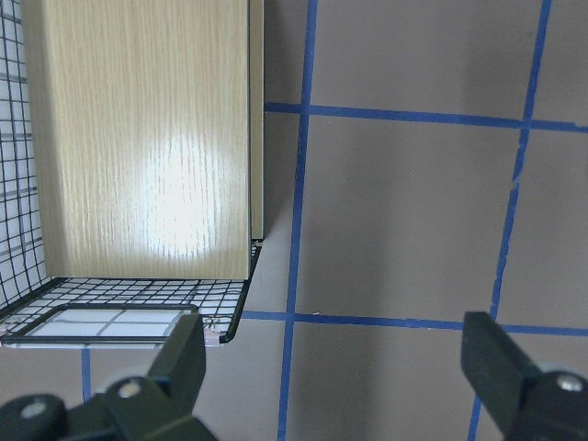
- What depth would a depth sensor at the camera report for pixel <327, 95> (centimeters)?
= 46.3
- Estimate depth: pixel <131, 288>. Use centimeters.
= 41.2
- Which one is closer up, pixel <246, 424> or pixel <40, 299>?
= pixel <40, 299>
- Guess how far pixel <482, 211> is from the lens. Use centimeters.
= 48.2
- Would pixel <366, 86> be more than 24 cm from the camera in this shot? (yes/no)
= Yes.
